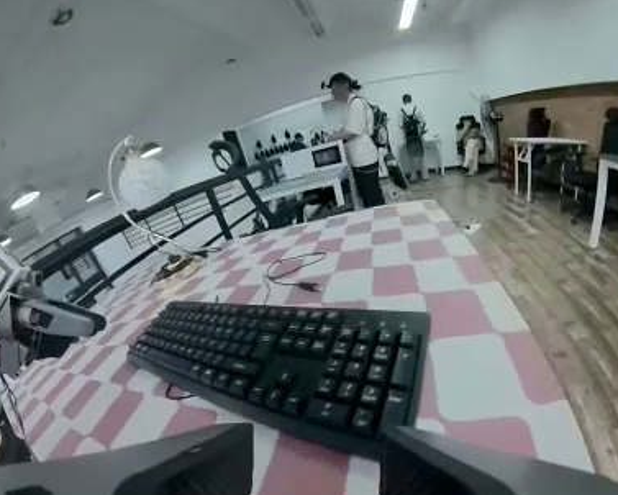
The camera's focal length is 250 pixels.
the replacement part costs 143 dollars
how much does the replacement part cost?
143 dollars
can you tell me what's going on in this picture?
a black keyboard sits on a table with a pink and white checkered cover, with a few people and some desks in the room behind it.
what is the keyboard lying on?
a pink and white checkered table cover
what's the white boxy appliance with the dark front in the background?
a microwave
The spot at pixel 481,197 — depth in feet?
~10.4 ft
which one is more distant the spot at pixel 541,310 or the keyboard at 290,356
The spot at pixel 541,310
